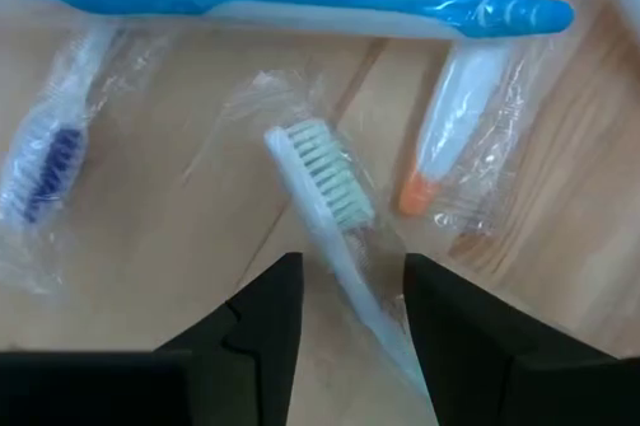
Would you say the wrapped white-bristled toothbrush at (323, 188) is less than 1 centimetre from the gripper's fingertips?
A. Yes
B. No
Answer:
B
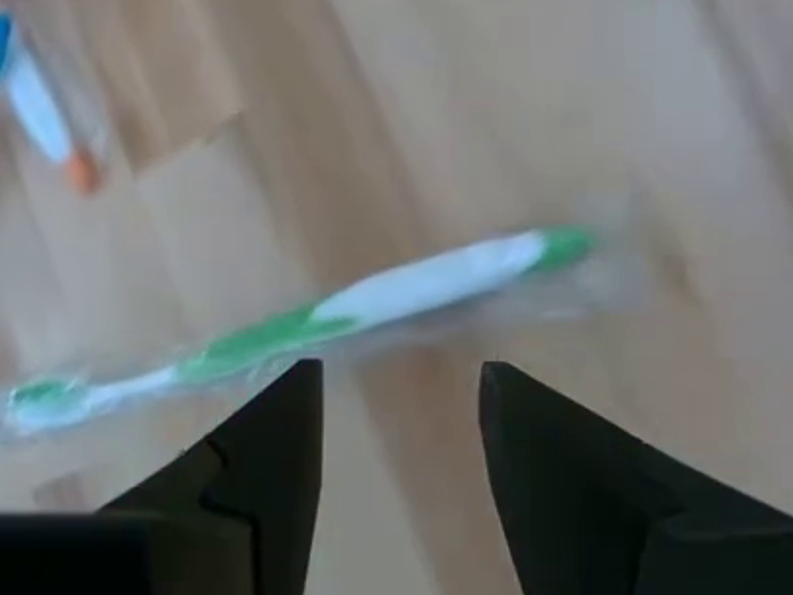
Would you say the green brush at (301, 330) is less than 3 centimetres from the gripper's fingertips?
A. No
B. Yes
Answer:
A
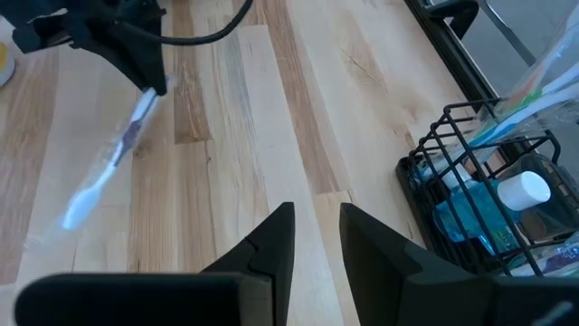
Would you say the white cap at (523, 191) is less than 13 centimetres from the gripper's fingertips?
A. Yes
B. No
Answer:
B
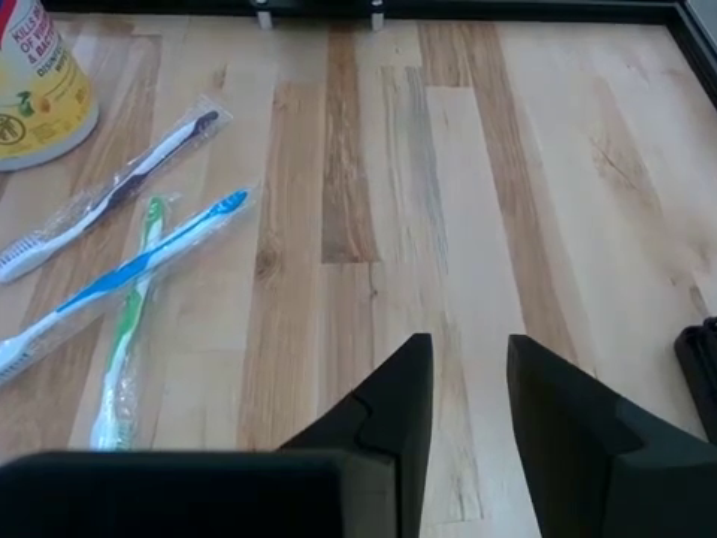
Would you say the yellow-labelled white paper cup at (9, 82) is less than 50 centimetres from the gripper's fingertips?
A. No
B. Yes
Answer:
B
